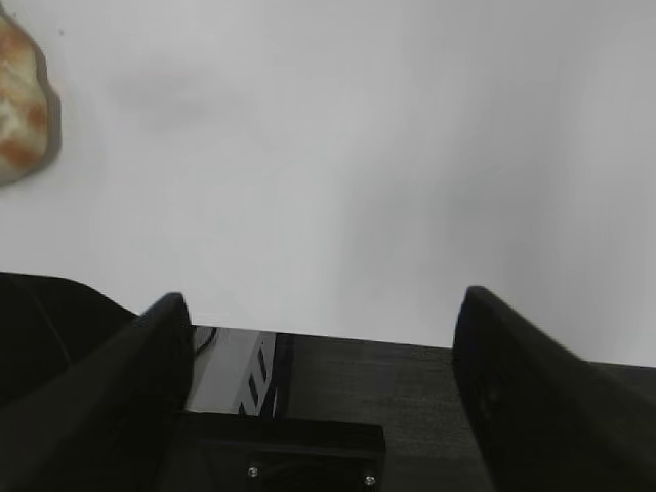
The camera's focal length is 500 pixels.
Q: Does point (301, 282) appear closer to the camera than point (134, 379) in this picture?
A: No
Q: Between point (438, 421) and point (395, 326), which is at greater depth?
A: Point (438, 421)
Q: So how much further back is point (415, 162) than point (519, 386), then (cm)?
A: Approx. 18.1 centimeters
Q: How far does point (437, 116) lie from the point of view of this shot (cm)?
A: Approx. 26.3 centimeters
